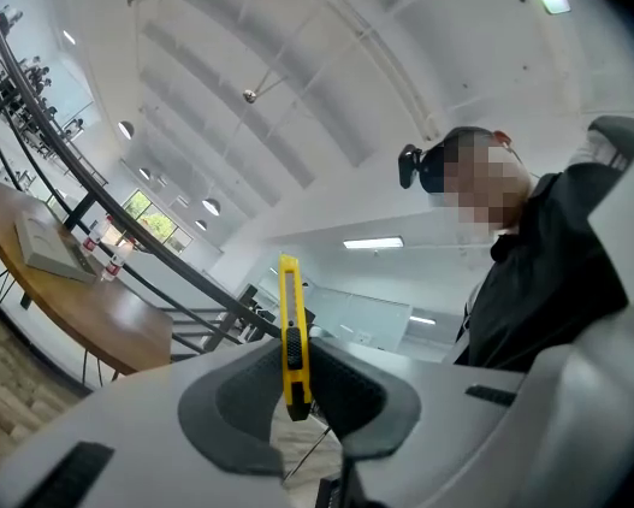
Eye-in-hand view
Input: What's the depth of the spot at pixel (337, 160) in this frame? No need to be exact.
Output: Roughly 10 ft.
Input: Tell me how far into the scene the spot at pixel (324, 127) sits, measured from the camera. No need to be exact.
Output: Roughly 8 ft.
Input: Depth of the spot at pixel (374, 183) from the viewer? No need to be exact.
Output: Roughly 7 ft.
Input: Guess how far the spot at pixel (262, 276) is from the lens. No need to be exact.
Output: Roughly 13 ft.
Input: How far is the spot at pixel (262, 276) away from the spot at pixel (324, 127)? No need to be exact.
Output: Roughly 10 ft.
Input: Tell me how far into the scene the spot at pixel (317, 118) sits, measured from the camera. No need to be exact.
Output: Roughly 7 ft.
